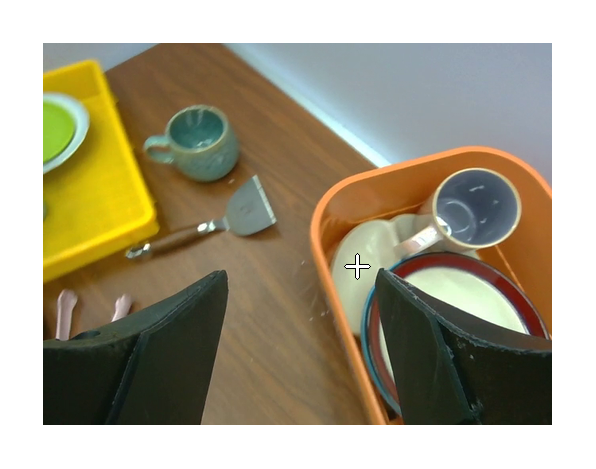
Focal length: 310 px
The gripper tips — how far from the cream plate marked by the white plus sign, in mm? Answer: Around 288 mm.
